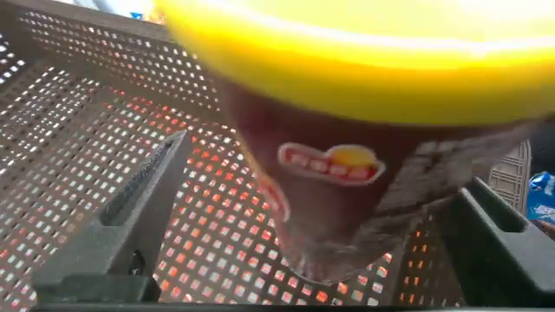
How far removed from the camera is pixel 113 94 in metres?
0.318

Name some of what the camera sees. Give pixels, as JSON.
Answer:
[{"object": "mesh cart basket", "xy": [70, 113]}, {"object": "yellow-lidded maroon can", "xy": [348, 208]}]

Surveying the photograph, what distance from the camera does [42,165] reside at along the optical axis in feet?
0.912

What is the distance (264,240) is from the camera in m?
0.221

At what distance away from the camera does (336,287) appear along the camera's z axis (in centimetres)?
19.8

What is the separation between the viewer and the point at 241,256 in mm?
216

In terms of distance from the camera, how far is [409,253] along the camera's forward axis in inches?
7.83

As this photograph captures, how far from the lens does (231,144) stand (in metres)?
0.269

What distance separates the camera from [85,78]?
338 mm
